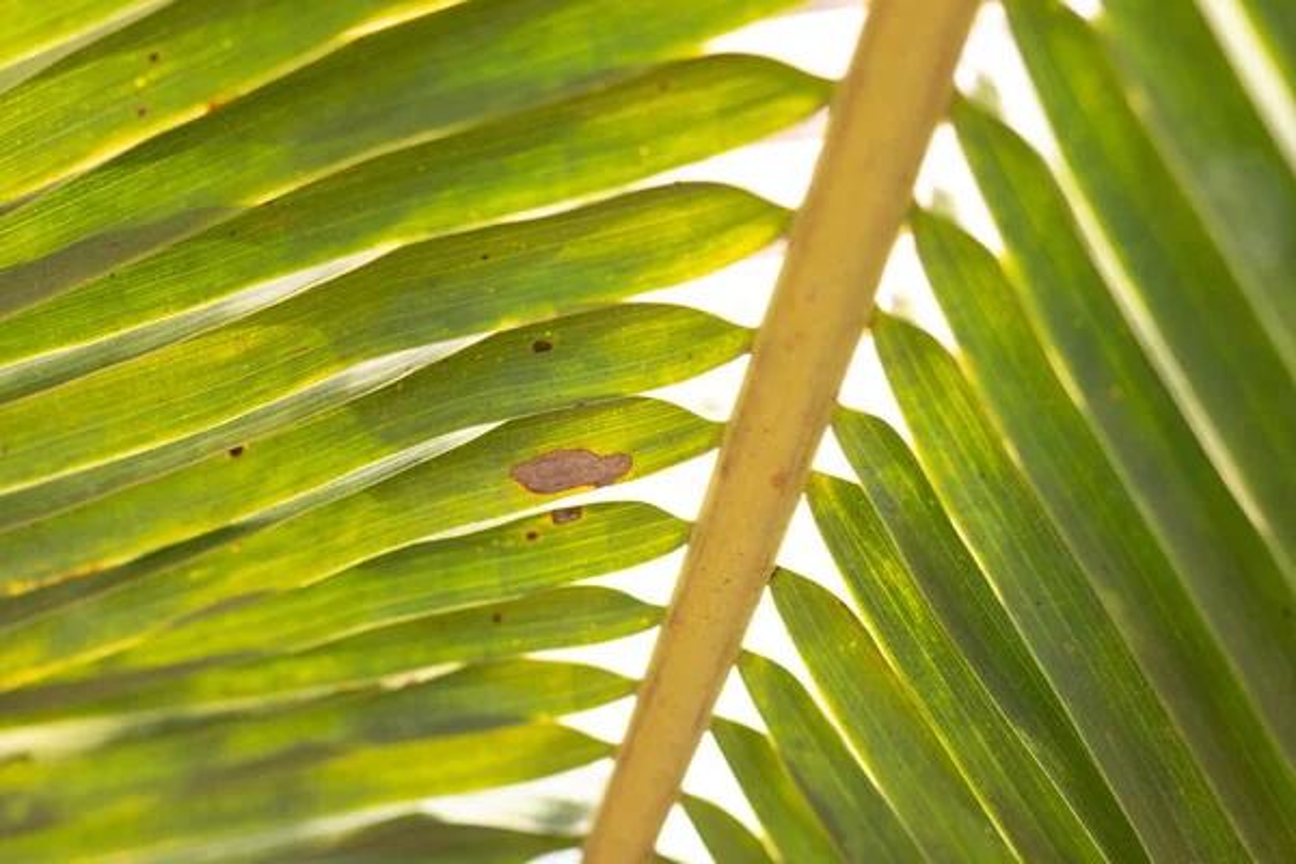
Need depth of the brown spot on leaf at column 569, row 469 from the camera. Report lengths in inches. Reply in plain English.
The camera is separated from the brown spot on leaf at column 569, row 469 by 24.6 in.
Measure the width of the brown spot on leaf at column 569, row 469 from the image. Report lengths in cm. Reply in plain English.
The real width of the brown spot on leaf at column 569, row 469 is roughly 1.3 cm.
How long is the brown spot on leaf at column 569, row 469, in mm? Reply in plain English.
Along its longest axis, the brown spot on leaf at column 569, row 469 measures 43 mm.
